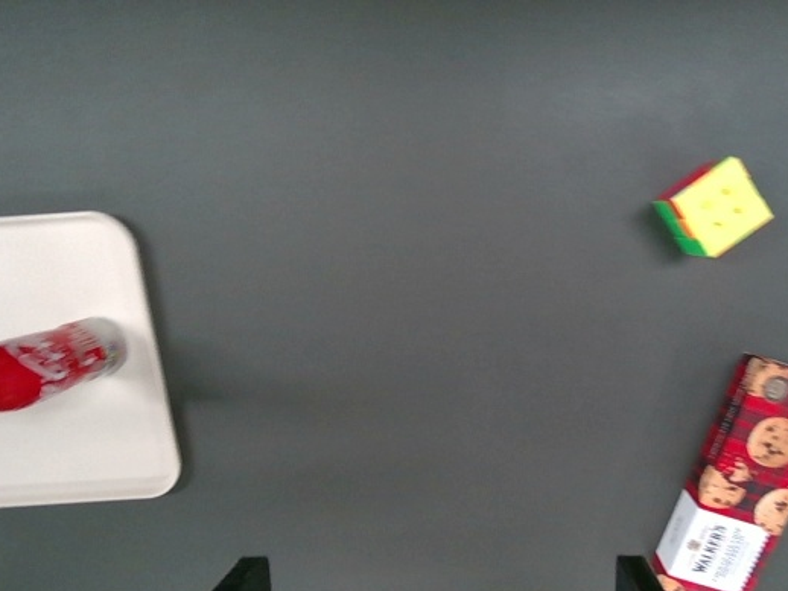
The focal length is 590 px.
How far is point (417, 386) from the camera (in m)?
0.545
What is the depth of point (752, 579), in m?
0.550
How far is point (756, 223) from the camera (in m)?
0.454
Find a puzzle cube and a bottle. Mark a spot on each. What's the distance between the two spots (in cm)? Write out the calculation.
Puzzle cube: pixel (715, 206), depth ≈ 45.1 cm
Bottle: pixel (29, 369), depth ≈ 42.6 cm
Difference in the image plane ≈ 52.8 cm
Depth difference = 45.1 - 42.6 = 2.5 cm
Total distance = √(difference in the image plane² + depth difference²) = √(52.8² + 2.5²) = 52.9 cm
